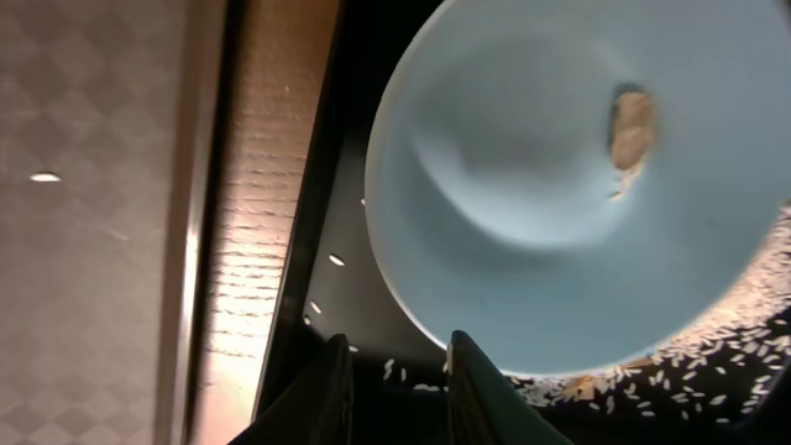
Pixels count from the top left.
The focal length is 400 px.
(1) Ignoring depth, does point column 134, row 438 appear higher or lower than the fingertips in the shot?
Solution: Point column 134, row 438 is lower in the shot.
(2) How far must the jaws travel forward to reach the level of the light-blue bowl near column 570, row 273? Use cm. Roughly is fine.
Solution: Looking down the gripper's axis, the fingertips are behind the light-blue bowl near column 570, row 273 by 6 centimeters.
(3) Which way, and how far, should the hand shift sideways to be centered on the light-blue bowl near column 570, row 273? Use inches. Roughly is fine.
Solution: The lateral shift required before the jaws line up with the light-blue bowl near column 570, row 273 is 3 inches to the right.
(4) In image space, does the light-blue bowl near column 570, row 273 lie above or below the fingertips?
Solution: The light-blue bowl near column 570, row 273 appears above the fingertips in the shot.
